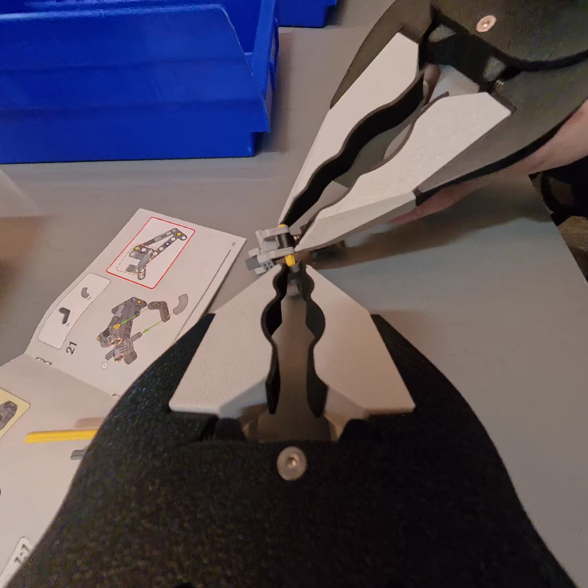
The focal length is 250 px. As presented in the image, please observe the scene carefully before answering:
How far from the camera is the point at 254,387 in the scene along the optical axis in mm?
69

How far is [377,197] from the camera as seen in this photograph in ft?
0.37

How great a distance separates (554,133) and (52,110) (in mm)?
319

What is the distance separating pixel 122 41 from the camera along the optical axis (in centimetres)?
15.3

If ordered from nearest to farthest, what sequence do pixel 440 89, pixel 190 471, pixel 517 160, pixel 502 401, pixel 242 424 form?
pixel 190 471
pixel 242 424
pixel 517 160
pixel 440 89
pixel 502 401

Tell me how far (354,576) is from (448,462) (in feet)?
0.10

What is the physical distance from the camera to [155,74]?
170mm

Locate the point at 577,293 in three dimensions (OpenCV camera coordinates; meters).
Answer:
(0.191, 0.000, 0.166)

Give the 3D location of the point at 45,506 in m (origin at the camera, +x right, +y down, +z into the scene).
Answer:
(-0.123, 0.105, 0.122)

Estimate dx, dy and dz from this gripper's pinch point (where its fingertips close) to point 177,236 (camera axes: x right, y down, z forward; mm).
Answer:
(-95, -32, 49)

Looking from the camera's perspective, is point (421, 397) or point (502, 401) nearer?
point (421, 397)

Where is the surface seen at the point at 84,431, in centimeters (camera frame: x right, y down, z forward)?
(-10.3, 6.7, 12.1)

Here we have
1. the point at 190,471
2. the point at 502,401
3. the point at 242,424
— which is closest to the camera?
the point at 190,471

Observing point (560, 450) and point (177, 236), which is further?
point (177, 236)

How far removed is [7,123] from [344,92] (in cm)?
28.2

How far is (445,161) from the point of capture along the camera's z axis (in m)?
0.10

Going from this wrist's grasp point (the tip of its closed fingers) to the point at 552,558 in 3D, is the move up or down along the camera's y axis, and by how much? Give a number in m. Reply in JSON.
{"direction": "down", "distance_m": 0.059}

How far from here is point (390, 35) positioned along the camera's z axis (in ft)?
0.37

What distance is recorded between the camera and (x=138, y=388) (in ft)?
0.23

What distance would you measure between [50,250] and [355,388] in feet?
0.86

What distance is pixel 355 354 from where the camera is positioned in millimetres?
80

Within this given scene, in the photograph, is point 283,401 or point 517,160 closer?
point 517,160

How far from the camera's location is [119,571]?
0.04 meters

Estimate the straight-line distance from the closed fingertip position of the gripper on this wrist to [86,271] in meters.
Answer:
0.16

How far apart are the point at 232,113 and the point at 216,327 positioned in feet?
0.62

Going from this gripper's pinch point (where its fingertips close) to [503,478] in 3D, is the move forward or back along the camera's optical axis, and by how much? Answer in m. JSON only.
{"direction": "back", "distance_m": 0.102}

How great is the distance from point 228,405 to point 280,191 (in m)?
0.19
